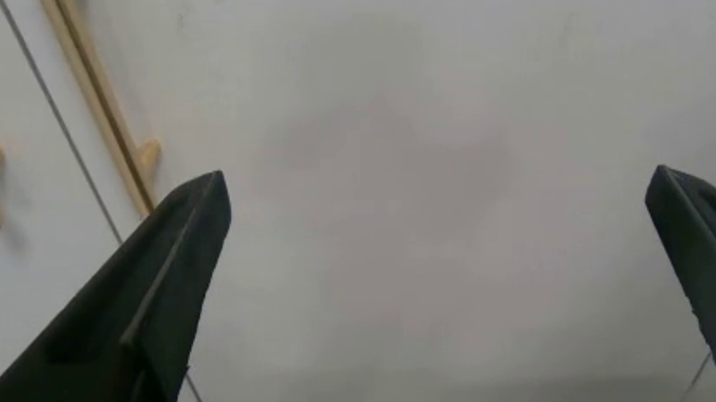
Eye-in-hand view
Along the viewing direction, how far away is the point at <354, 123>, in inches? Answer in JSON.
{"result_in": 10.1}
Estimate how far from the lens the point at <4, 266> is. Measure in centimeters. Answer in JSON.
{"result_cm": 32.7}
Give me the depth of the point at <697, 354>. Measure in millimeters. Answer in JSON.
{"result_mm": 396}
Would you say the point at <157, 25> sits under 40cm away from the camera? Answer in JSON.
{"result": true}
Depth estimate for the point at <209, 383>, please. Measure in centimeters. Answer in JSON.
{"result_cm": 41.3}
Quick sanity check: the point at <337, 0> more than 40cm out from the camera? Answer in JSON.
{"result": false}
